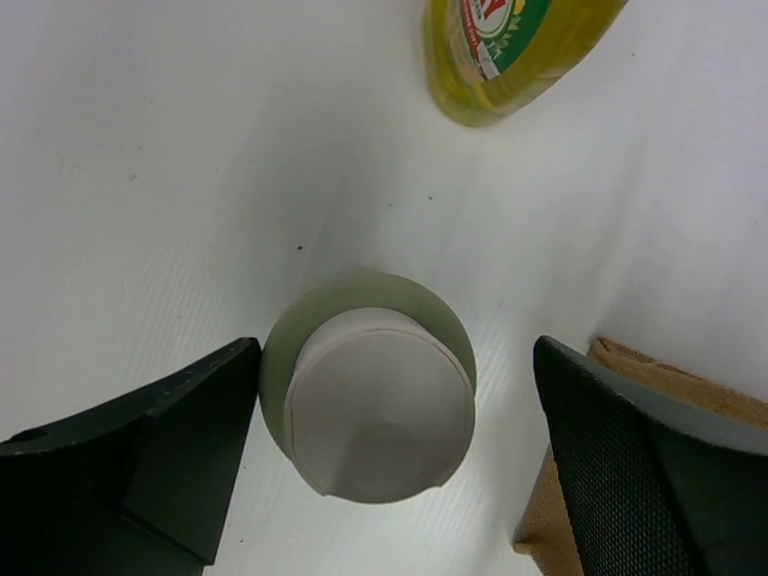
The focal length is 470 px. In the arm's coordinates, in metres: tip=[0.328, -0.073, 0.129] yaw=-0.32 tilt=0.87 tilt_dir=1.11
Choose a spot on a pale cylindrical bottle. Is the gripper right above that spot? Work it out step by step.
Pale cylindrical bottle: pixel (366, 402)
Going straight down, the gripper lands at: (393, 348)
Gap right in the image ≈ -0.013 m
Gap up in the image ≈ -0.006 m
Image right, in the arm's axes = (cos(yaw), sin(yaw)) = (cos(-0.32), sin(-0.32)) = (0.949, -0.315)
Image up, in the arm's axes = (-sin(yaw), cos(yaw)) = (0.315, 0.949)
Move = gap right × image right + gap up × image up = -0.013 × (0.949, -0.315) + (-0.006) × (0.315, 0.949) = (-0.014, -0.002) m
Target = tip + move = (0.328, -0.073) + (-0.014, -0.002) = (0.314, -0.075) m
Length of the move = √((-0.014)² + (-0.002)²) = 0.014 m
Lined up (within 0.02 m)? 0.014 < 0.02, so yes
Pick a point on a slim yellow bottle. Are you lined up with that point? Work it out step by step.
Slim yellow bottle: pixel (516, 54)
Going straight down, the gripper lands at: (393, 348)
Gap right in the image ≈ 0.054 m
Gap up in the image ≈ 0.111 m
Image right, in the arm's axes = (cos(yaw), sin(yaw)) = (cos(-0.32), sin(-0.32)) = (0.949, -0.315)
Image up, in the arm's axes = (-sin(yaw), cos(yaw)) = (0.315, 0.949)
Move = gap right × image right + gap up × image up = 0.054 × (0.949, -0.315) + 0.111 × (0.315, 0.949) = (0.086, 0.088) m
Target = tip + move = (0.328, -0.073) + (0.086, 0.088) = (0.414, 0.015) m
Length of the move = √(0.086² + 0.088²) = 0.123 m
Lined up (within 0.02 m)? 0.123 ≥ 0.02, so no
